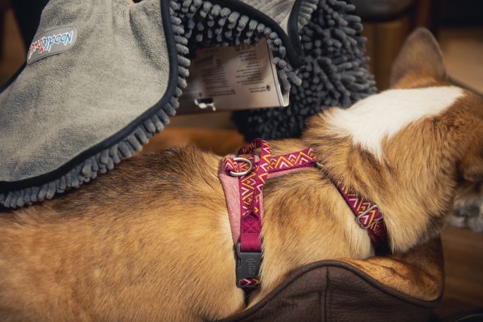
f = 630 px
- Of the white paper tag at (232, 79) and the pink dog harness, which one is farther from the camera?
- the white paper tag
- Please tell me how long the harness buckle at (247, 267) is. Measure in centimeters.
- around 5.4 cm
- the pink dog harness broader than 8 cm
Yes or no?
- yes
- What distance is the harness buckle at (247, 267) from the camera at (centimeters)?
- around 73.0 cm
